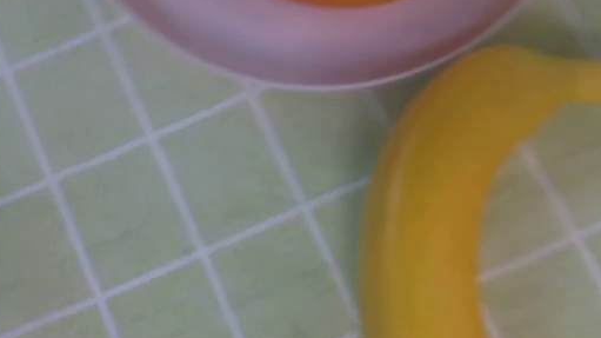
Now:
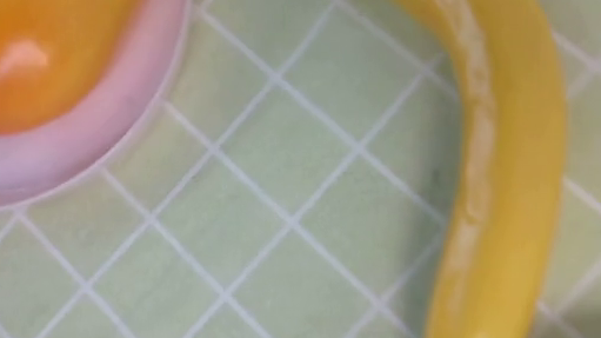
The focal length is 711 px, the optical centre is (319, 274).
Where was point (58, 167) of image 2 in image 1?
[315, 60]
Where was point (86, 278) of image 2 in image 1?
[304, 195]
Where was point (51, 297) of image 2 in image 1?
[255, 199]
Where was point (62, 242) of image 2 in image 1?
[290, 144]
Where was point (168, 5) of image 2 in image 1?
out of view
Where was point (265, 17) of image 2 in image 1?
out of view
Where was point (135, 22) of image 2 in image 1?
out of view
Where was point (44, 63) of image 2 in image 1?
out of view
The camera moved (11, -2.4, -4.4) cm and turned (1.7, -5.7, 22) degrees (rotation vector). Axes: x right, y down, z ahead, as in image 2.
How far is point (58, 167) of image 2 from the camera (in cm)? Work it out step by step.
Match in image 1: (315, 60)
Lens distortion: small
With the camera's turn undone = (315, 60) rotated by (-1.7, 5.7, -22) degrees = (309, 86)
Shift in x = 309 - 58 = 251 px
Pixels from centre = 309 - 319 = -10 px
Depth = (focal length * move right - pixels from centre * move ahead) / shift = (711 * 11 - (-10) * (-4.4)) / 251 = (7821 - 44) / 251 = 7777 / 251 = 31.0 cm
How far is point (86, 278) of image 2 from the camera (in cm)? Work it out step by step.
Match in image 1: (304, 195)
Lens distortion: small
With the camera's turn undone = (304, 195) rotated by (-1.7, 5.7, -22) degrees = (349, 214)
Shift in x = 349 - 86 = 263 px
Pixels from centre = 349 - 319 = 30 px
Depth = (focal length * move right - pixels from centre * move ahead) / shift = (711 * 11 - 30 * (-4.4)) / 263 = (7821 - (-132)) / 263 = 7953 / 263 = 30.2 cm
